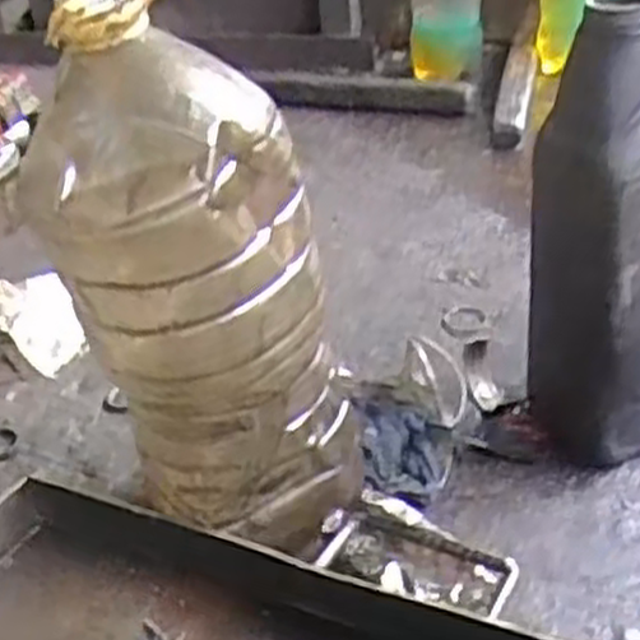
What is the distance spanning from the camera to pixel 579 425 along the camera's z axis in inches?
31.15

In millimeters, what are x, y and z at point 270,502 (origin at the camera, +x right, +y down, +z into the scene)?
(-35, 129, 709)

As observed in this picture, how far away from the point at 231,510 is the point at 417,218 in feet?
1.938

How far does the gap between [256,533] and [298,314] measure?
0.547ft

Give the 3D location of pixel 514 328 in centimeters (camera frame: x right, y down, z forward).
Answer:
(19.1, 0.9, 100.0)

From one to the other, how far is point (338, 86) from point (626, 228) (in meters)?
0.908

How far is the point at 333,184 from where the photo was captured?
1343 mm

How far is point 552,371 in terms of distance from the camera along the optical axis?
0.794 metres

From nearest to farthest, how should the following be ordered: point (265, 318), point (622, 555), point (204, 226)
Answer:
point (204, 226), point (265, 318), point (622, 555)

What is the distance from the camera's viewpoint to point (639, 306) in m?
0.718

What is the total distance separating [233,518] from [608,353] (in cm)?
29.6

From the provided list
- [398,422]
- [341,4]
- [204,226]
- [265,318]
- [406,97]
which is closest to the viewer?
[204,226]

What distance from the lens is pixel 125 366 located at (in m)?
0.643

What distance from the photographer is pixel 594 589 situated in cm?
69.7

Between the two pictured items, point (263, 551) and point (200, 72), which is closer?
point (200, 72)

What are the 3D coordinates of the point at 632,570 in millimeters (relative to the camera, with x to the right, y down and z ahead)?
(224, 179, 709)

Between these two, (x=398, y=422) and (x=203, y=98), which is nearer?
(x=203, y=98)

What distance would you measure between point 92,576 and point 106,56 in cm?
38.2

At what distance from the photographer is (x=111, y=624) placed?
2.304 ft

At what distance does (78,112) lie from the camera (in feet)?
1.894

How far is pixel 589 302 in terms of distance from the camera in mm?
714

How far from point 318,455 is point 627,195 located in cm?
27.1

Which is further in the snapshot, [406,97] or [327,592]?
[406,97]
